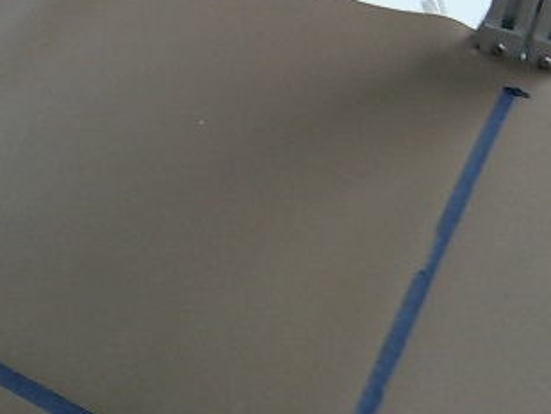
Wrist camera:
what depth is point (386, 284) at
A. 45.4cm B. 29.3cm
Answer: A
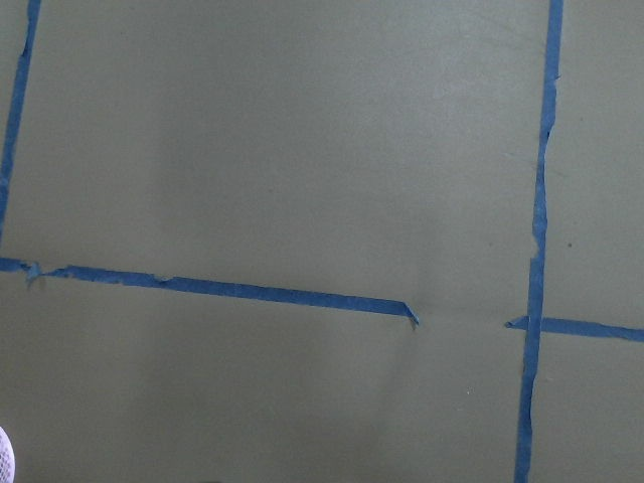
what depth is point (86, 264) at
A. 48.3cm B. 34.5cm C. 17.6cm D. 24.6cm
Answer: B
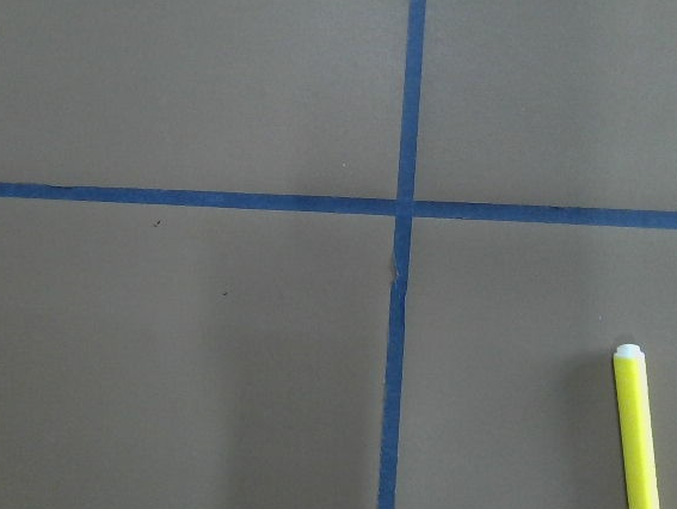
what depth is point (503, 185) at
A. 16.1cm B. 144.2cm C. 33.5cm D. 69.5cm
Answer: C
